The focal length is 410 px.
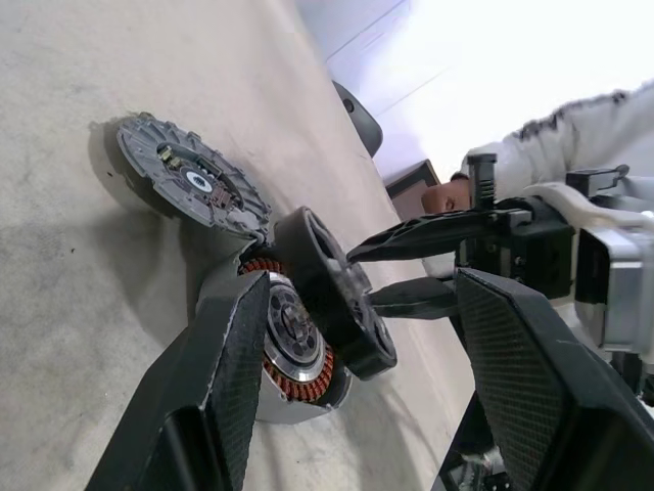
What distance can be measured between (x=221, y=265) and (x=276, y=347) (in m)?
0.048

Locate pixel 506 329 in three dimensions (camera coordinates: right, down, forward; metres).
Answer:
(0.035, 0.016, 0.077)

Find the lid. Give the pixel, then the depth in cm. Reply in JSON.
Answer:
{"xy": [189, 184], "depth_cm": 18.7}

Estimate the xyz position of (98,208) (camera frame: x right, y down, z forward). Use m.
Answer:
(-0.092, -0.015, 0.157)

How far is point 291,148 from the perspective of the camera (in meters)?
0.380

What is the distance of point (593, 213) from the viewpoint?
16.8 cm

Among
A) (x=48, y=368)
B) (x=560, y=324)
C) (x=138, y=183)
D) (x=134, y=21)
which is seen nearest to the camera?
(x=560, y=324)

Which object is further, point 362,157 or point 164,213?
point 362,157

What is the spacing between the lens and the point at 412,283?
8.30 inches

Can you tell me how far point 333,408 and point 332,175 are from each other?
30.6 centimetres

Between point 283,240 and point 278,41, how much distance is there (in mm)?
447

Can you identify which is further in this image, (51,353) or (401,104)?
(401,104)

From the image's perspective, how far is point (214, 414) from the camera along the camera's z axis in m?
0.062

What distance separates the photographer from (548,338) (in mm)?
67

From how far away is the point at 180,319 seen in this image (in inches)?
6.55

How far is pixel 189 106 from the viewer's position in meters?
0.254

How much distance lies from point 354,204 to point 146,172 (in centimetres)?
32.9

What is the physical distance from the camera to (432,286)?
0.673 feet
